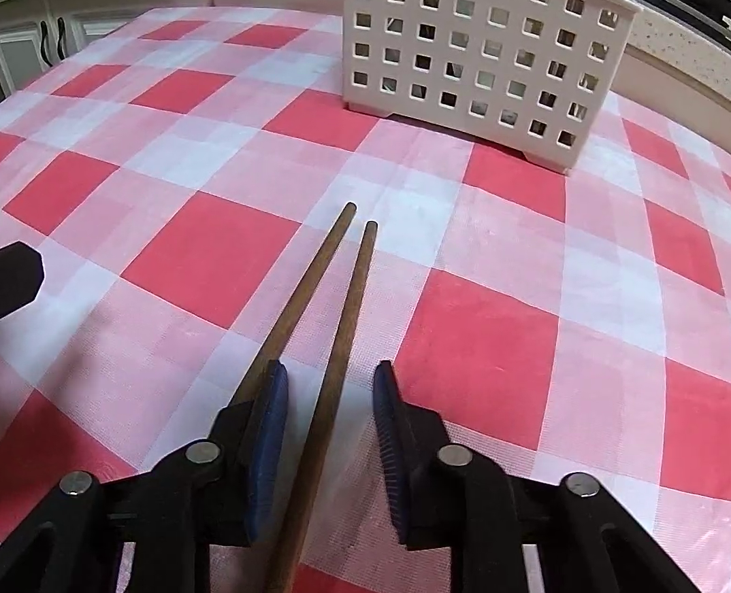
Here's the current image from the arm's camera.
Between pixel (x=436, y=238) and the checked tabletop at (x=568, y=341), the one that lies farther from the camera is pixel (x=436, y=238).
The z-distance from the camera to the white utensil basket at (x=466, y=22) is 17 centimeters.
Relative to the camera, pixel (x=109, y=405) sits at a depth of 12 centimeters.
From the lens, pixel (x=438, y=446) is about 9 centimeters away.
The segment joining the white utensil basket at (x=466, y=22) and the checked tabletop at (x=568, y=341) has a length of 15 centimeters.
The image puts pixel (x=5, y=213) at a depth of 17 centimeters.
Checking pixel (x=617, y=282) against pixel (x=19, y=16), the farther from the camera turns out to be pixel (x=19, y=16).
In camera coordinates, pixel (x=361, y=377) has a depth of 13 centimeters.
